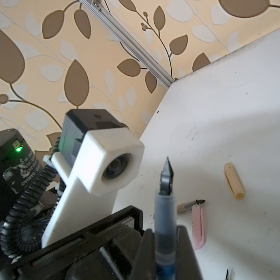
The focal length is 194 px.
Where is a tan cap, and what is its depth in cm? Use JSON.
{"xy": [234, 180], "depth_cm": 27.7}
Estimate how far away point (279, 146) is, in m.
0.266
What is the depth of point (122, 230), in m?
0.139
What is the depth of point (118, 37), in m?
0.767
